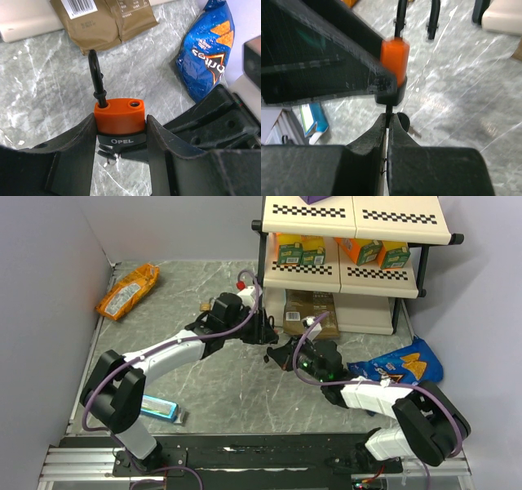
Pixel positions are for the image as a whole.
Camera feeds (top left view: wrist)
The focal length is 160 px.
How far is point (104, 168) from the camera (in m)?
0.29
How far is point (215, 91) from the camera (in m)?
0.16
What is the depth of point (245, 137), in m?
0.13
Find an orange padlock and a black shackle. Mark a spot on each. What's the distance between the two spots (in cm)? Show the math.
Orange padlock: pixel (120, 116), depth ≈ 12.6 cm
Black shackle: pixel (96, 75), depth ≈ 11.4 cm
Offset in the image plane ≈ 3.5 cm
Depth offset = 12.6 − 11.4 = 1.2 cm
Distance = √(offset in the image plane² + depth offset²) = √(3.5² + 1.2²) = 3.7 cm
